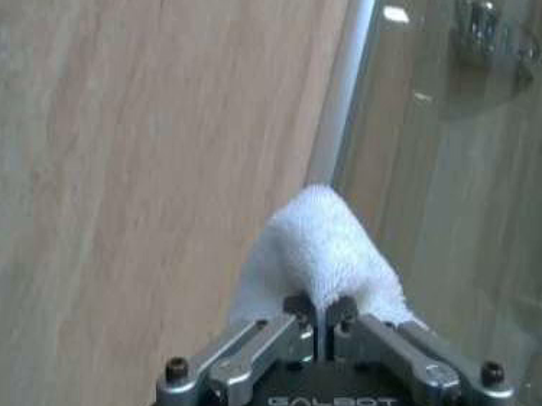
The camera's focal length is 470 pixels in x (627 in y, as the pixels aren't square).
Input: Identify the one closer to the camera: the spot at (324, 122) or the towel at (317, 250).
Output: towel at (317, 250)
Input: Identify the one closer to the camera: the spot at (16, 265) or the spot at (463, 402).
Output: spot at (463, 402)
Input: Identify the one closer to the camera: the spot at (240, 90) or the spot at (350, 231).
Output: spot at (350, 231)
